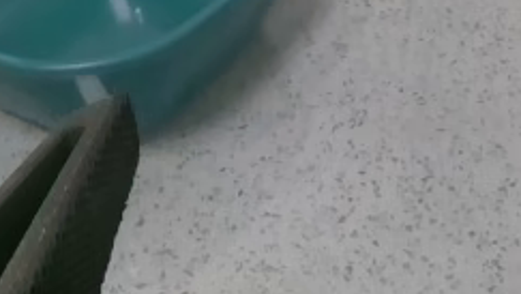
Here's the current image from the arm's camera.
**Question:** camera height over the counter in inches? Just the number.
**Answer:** 10.1

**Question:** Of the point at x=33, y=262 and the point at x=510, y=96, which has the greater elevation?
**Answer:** point at x=33, y=262

